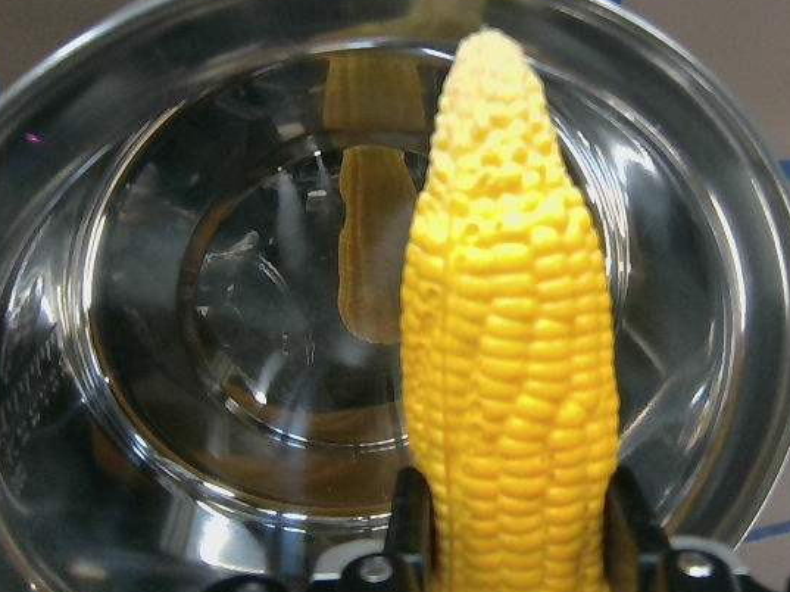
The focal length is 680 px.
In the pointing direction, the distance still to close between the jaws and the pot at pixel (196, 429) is 0.106m.
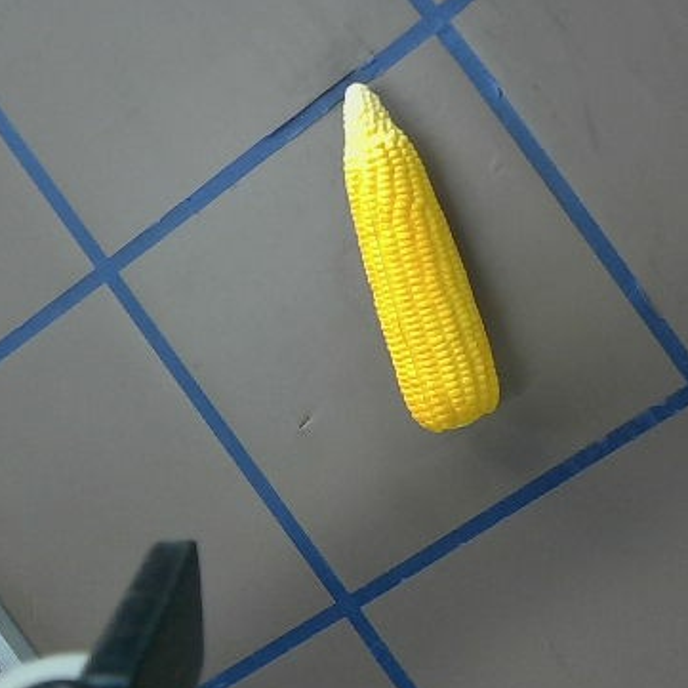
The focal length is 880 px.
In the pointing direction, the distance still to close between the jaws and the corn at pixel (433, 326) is 0.282m.
